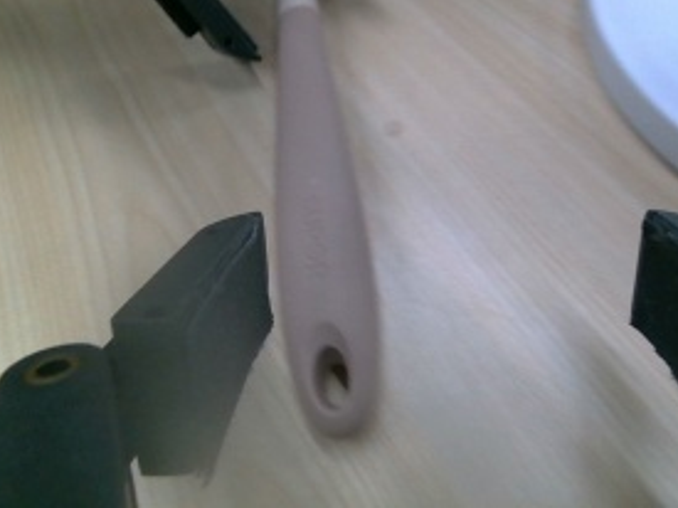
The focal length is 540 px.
- distance from camera to the pink handle, in cm? Answer in JSON.
- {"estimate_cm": 11.8}
- Width of the pink handle please. Use cm. Answer in JSON.
- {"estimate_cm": 2.1}
